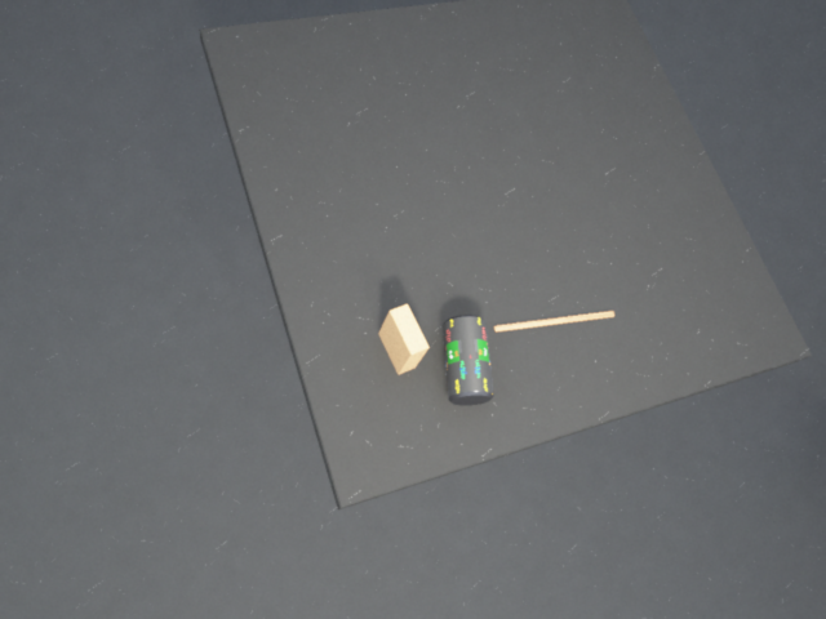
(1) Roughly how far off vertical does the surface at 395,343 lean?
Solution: ~0 degrees.
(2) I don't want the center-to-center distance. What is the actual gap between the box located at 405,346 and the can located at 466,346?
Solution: ~4.0 cm.
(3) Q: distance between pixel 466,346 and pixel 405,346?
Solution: ~9.9 cm.
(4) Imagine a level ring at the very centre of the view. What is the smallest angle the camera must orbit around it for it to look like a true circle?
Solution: ~25 degrees.
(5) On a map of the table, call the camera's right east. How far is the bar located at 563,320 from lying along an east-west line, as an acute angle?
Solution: ~12 degrees.
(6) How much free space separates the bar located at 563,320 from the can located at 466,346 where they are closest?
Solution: ~3.4 cm.
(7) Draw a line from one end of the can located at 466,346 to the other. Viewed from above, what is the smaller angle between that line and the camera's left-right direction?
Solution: ~86 degrees.
